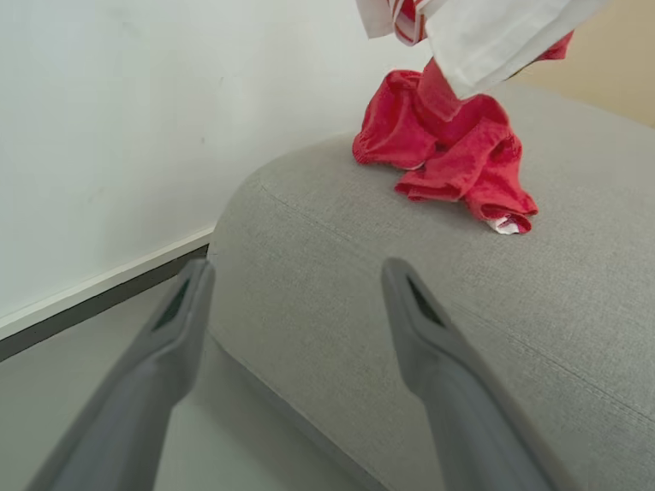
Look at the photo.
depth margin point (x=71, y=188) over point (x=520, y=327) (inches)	6.5
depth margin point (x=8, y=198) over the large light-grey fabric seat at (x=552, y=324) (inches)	4.1
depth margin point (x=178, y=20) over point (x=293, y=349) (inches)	3.1
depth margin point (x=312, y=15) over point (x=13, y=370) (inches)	7.7
